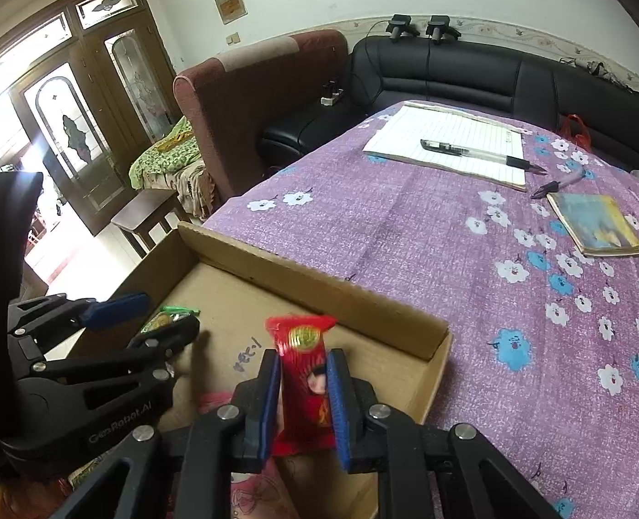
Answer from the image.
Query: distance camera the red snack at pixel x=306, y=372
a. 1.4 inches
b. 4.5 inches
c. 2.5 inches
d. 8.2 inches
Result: b
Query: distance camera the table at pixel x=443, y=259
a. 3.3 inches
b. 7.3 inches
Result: b
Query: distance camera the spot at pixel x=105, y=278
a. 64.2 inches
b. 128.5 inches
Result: a
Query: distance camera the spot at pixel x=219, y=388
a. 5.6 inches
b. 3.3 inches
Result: a
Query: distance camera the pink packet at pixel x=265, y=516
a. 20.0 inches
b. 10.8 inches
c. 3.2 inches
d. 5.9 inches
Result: c
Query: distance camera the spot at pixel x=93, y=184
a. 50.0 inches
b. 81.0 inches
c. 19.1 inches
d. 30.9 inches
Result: b
